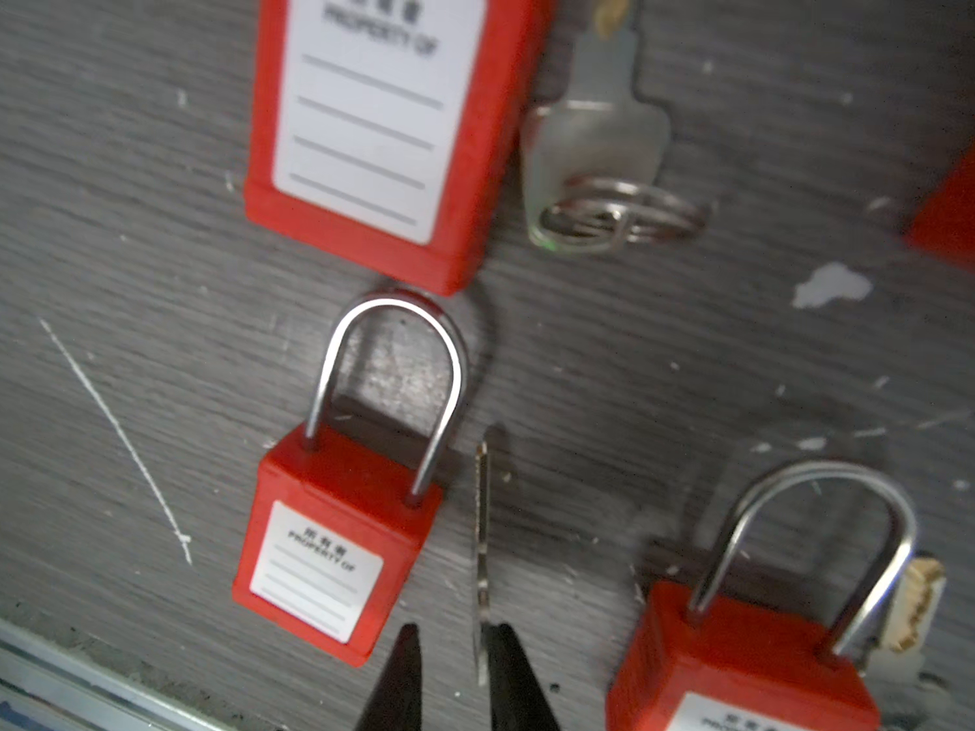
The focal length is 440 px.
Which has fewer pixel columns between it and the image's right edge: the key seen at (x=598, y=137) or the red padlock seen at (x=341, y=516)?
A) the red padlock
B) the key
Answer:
B)
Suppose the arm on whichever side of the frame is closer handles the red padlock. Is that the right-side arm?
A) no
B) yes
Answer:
A)
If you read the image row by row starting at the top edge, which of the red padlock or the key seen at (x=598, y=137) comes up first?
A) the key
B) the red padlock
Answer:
A)
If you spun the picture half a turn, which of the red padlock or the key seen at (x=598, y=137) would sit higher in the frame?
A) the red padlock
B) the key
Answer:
A)
